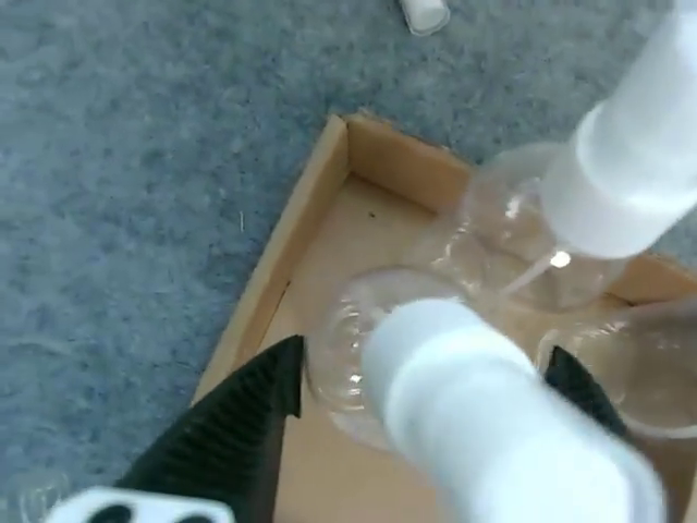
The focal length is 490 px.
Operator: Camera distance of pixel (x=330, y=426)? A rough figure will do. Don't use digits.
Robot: eighteen centimetres
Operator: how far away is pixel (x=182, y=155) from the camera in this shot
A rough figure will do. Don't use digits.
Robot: nineteen centimetres
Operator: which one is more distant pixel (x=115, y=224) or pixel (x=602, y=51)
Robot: pixel (x=602, y=51)
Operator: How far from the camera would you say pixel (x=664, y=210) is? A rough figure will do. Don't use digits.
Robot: eight centimetres
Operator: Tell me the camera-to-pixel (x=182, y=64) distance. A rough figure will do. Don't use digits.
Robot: twenty centimetres
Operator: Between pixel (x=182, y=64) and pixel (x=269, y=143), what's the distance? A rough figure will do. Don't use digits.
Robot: five centimetres
